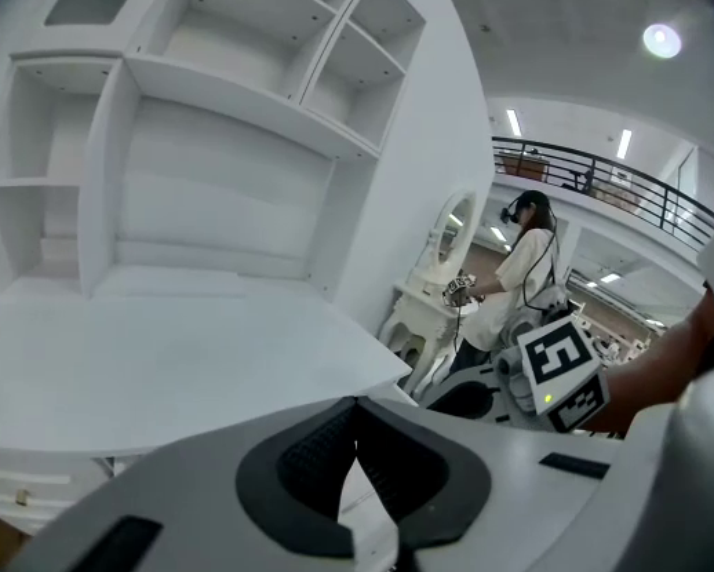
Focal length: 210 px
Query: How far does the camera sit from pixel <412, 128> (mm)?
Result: 929 millimetres.
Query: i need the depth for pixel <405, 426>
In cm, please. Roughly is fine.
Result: 7 centimetres.
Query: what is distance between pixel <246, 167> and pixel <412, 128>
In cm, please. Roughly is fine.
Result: 85 centimetres.
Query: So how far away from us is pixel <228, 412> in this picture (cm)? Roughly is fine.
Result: 23 centimetres.
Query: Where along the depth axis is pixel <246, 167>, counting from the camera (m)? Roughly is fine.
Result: 0.58 metres.
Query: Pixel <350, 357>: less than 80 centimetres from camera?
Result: Yes.
